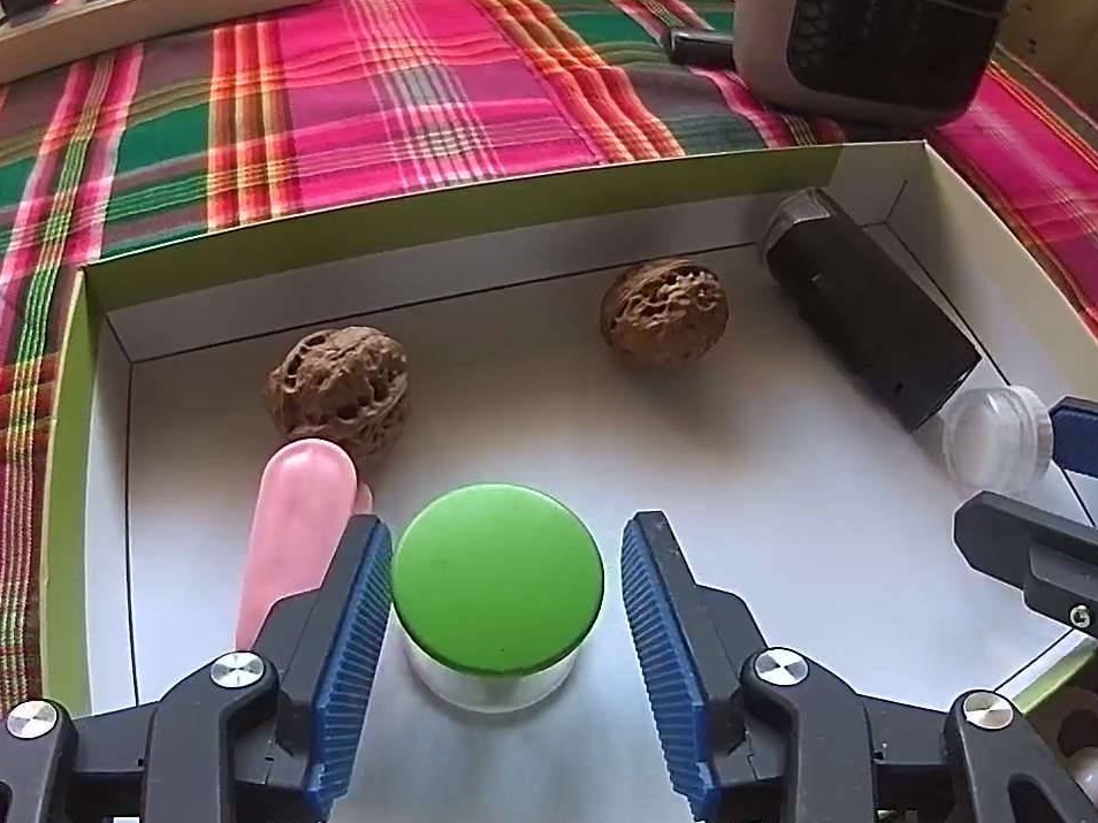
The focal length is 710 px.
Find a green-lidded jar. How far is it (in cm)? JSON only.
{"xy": [501, 579], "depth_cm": 10.6}
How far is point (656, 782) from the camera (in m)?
0.111
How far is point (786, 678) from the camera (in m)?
0.074
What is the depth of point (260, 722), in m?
0.073
